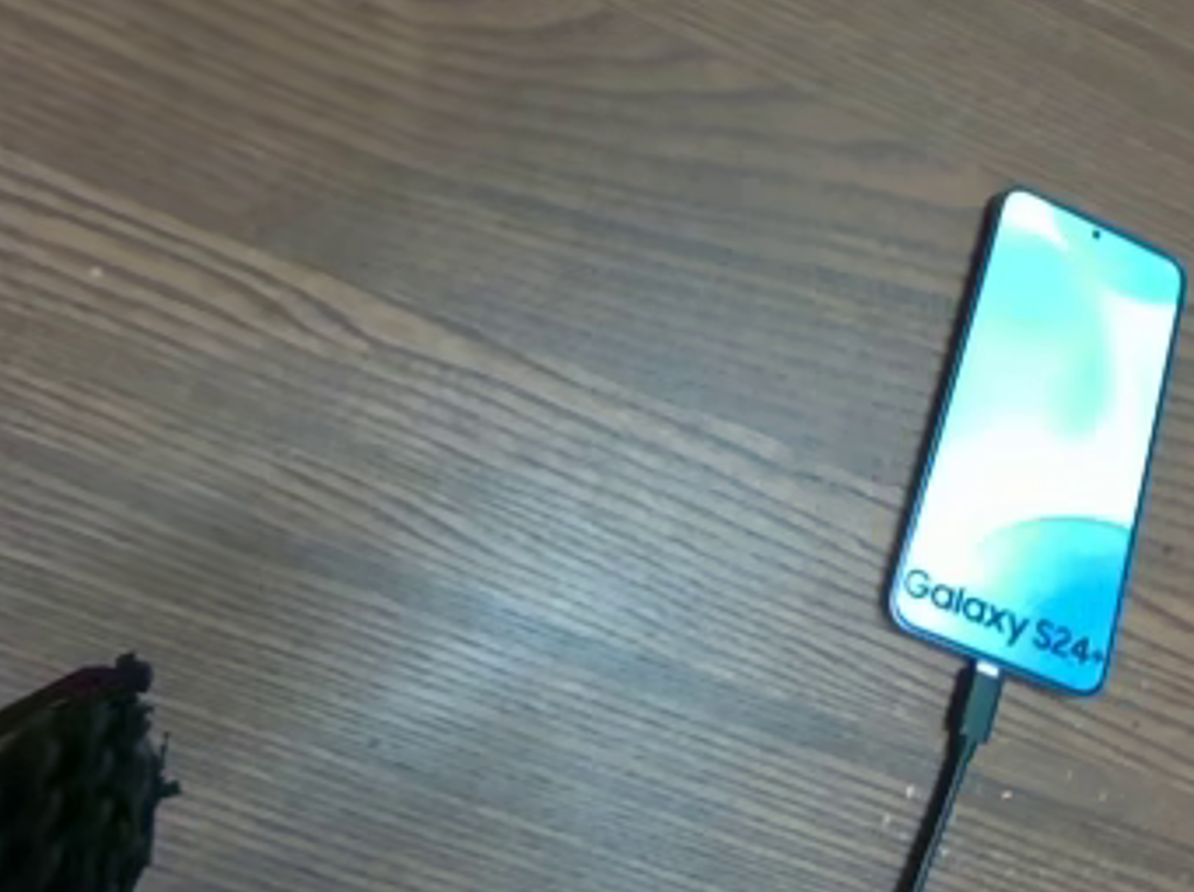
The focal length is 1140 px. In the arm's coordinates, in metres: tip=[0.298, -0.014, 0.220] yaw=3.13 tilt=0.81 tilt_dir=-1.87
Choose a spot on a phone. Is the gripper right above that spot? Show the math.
Phone: pixel (1010, 571)
Where the gripper would land: (451, 712)
Offset right in the picture ≈ 0.166 m
Offset up in the picture ≈ 0.043 m
Picture right, in the arm's axes = (cos(yaw), sin(yaw)) = (cos(3.13), sin(3.13)) = (-1.000, 0.012)
Picture up, in the arm's axes = (-sin(yaw), cos(yaw)) = (-0.012, -1.000)
Move = offset right * picture right + offset up * picture up = 0.166 * (-1.000, 0.012) + 0.043 * (-0.012, -1.000) = (-0.167, -0.041) m
Target = tip + move = (0.298, -0.014) + (-0.167, -0.041) = (0.131, -0.055) m
Length of the move = sqrt((-0.167)^2 + (-0.041)^2) = 0.172 m
Lined up (within 0.02 m)? 0.172 >= 0.02, so no
